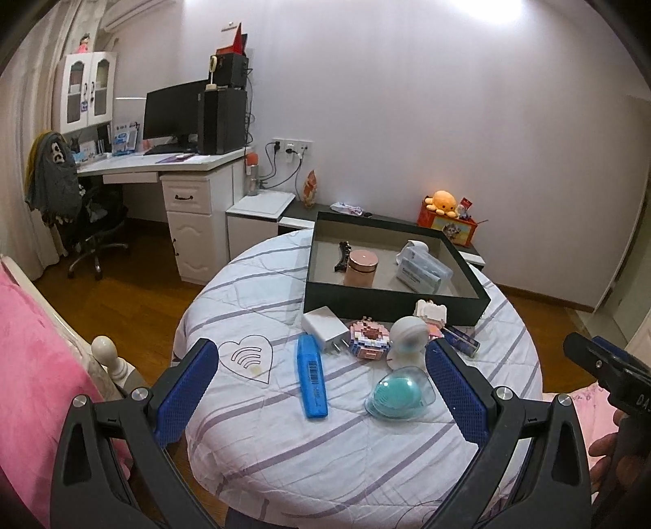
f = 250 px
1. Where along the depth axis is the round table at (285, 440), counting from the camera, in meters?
approx. 0.189 meters
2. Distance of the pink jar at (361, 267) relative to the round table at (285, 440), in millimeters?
approx. 247 millimeters
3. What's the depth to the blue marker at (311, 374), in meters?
approx. 0.242 meters
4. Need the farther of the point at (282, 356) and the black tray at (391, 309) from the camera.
the black tray at (391, 309)
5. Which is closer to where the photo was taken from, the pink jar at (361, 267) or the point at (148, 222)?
the pink jar at (361, 267)
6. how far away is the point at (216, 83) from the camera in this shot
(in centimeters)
approx. 95.2 centimeters
